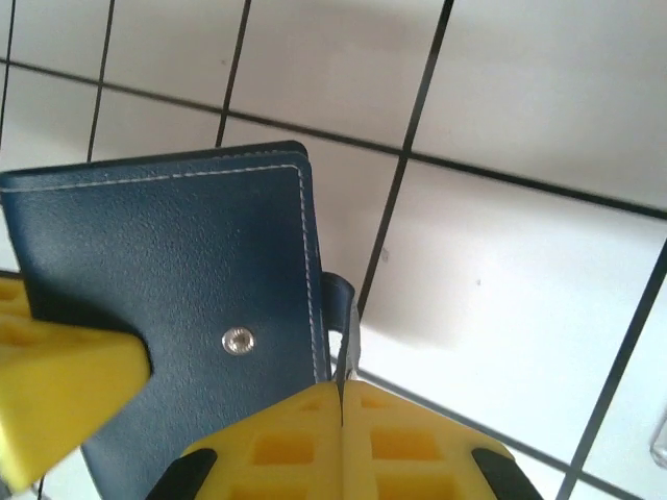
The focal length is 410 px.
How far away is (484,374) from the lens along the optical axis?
16.7 cm

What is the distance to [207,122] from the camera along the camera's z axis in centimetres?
21.7

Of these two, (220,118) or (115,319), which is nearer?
(115,319)

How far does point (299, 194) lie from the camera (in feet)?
0.350

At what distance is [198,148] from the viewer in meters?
0.221

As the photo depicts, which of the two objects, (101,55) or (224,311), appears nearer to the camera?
(224,311)

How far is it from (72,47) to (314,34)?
0.573 ft

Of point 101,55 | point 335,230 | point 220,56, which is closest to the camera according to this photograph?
point 335,230

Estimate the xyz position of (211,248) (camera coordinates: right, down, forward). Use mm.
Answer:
(-31, -2, 105)

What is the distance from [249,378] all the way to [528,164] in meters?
0.126

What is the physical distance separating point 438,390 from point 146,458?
114 millimetres

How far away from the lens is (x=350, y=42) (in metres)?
0.181

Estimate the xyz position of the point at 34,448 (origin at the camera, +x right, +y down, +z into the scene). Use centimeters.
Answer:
(-6.9, 4.5, 9.4)

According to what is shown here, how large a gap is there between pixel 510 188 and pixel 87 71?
0.257 m

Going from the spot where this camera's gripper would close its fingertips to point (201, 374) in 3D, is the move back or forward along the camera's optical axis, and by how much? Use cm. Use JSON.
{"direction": "forward", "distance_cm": 2.3}

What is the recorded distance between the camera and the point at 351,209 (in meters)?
0.187

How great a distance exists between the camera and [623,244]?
5.68 inches

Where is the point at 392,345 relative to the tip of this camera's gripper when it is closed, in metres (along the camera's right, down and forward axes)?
(0.024, 0.006, 0.090)

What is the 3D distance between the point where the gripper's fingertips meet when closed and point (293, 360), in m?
0.028

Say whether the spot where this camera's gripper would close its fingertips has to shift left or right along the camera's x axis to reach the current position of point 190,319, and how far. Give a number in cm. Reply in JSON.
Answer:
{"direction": "left", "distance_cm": 4.0}

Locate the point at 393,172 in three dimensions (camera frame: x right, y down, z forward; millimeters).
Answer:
(26, -35, 177)

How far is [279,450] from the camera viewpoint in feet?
0.235

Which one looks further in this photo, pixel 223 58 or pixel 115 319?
pixel 223 58

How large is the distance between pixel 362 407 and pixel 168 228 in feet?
0.209

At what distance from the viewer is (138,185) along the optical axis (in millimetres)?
99

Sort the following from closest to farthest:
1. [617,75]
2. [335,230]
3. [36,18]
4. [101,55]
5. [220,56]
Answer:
[617,75] → [335,230] → [220,56] → [101,55] → [36,18]

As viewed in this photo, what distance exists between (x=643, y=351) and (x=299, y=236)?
130 millimetres
